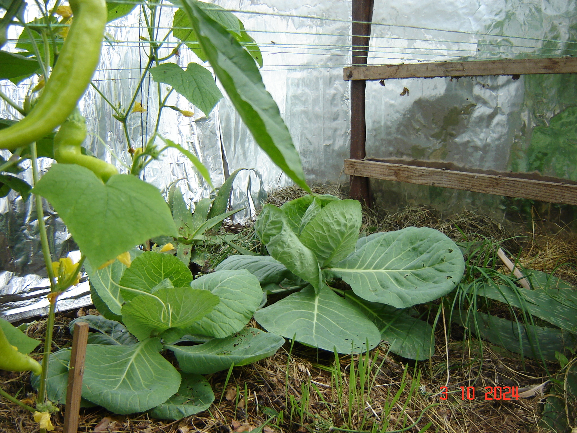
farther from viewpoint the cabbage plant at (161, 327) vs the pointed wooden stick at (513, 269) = pointed wooden stick
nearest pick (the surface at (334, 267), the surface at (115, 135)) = surface at (334, 267)
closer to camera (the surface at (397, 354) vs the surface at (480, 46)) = surface at (397, 354)
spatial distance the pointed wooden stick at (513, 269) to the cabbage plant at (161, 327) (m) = 0.92
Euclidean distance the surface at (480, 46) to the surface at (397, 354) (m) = 1.15
